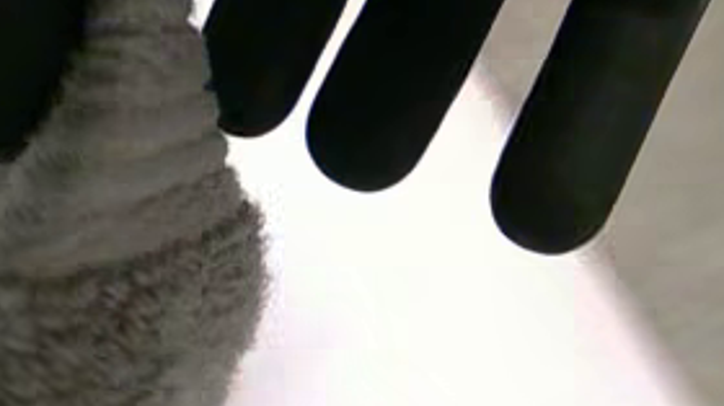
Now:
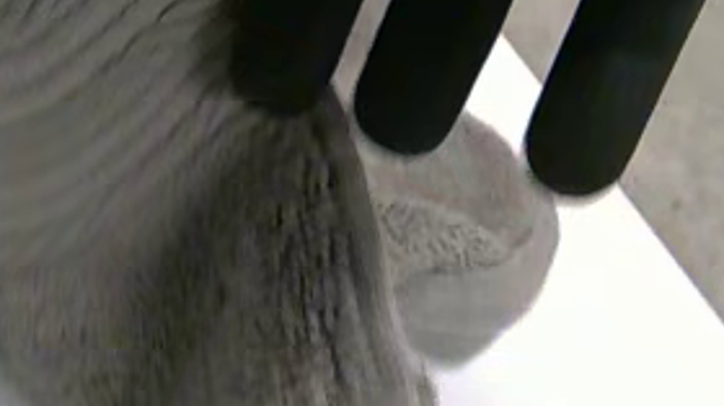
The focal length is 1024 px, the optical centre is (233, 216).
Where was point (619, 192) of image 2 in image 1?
[584, 249]
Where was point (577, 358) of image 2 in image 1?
out of view
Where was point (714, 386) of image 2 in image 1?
out of view
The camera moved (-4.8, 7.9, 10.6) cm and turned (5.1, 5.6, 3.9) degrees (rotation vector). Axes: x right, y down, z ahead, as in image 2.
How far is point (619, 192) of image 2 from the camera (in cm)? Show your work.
Same point in image 1: (584, 249)
Lens distortion: small
Corrected for the turn = (584, 249) rotated by (-5.1, -5.6, -3.9) degrees = (482, 318)
Parallax in x = 482 - 619 = -137 px
Pixels from centre = 482 - 233 = 249 px
Depth = (focal length · move right - pixels from centre · move ahead) / parallax = (1024 · (-4.8) - 249 · 10.6) / (-137) = (-4915.2 - 2639.4) / (-137) = -7554.6 / (-137) = 55.1 cm
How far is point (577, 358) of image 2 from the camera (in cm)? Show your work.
Same point in image 1: out of view, so can't triangulate
Depth by eye ≈ 36.6 cm
